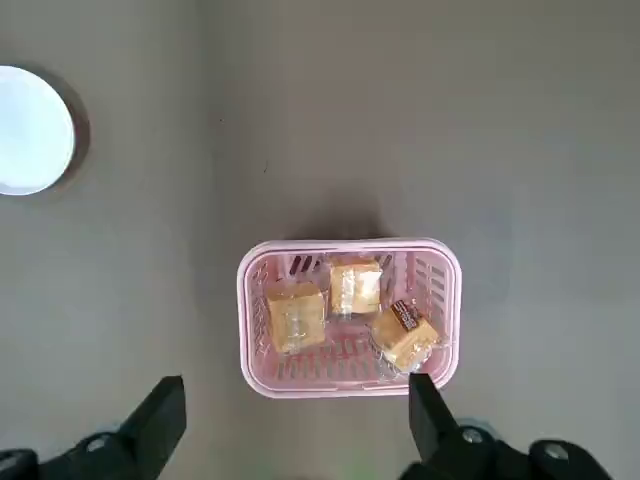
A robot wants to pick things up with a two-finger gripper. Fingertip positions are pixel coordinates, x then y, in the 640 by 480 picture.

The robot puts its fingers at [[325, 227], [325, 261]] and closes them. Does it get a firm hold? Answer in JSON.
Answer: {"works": true}

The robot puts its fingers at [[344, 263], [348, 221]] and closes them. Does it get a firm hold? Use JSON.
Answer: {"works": true}

